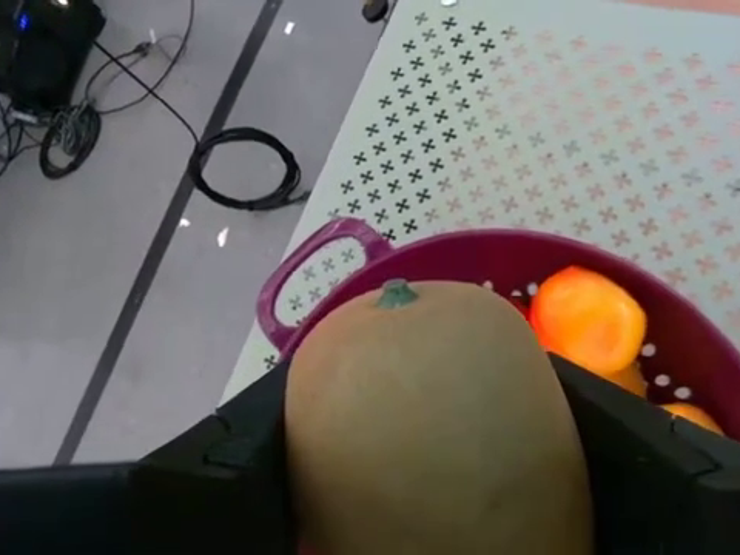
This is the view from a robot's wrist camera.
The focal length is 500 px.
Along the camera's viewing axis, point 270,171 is 60.2 in out.
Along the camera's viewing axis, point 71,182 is 74.7 in out.
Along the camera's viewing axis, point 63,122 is 78.1 in out.
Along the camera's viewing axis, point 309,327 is 6.6 in out.
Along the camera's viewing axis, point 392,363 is 2.9 in out.
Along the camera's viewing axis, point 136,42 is 75.7 in out.
